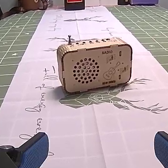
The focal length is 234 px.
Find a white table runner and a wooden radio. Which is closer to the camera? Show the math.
White table runner: pixel (81, 122), depth ≈ 30.4 cm
Wooden radio: pixel (95, 67), depth ≈ 36.2 cm
Compare the depths: 30.4 < 36.2
Closer: white table runner
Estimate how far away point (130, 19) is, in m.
0.87
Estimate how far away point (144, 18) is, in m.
0.89
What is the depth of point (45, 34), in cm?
69.4
